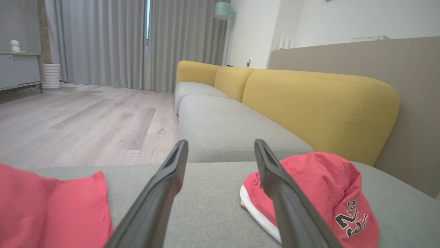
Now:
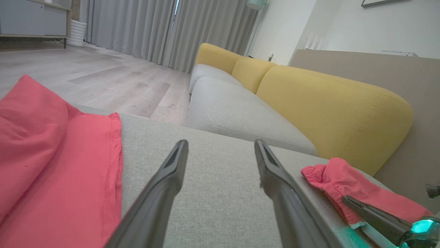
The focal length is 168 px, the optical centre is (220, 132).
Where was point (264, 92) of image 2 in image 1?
[250, 100]
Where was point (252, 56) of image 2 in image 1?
[230, 65]
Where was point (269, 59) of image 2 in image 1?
[247, 64]
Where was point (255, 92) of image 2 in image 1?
[240, 100]
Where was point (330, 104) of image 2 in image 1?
[316, 101]
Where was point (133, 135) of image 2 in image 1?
[121, 196]
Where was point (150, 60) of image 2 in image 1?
[131, 87]
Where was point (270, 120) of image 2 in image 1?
[262, 130]
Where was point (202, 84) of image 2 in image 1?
[187, 105]
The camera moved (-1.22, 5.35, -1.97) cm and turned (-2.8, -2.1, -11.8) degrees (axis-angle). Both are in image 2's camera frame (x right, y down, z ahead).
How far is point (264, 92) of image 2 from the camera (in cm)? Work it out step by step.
Match in image 1: (250, 100)
Lens distortion: small
Without the rotation = (250, 100) rotated by (2.8, 2.1, 11.8) degrees = (264, 99)
Parallax in y = 99 − 92 = 7 px, too small to triangulate
Depth by eye ≈ 153.0 cm
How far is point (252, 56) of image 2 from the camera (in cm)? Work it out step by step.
Match in image 1: (230, 65)
Lens distortion: small
Without the rotation = (230, 65) rotated by (2.8, 2.1, 11.8) degrees = (251, 59)
Parallax in y = 59 − 56 = 3 px, too small to triangulate
Depth by eye ≈ 296.4 cm
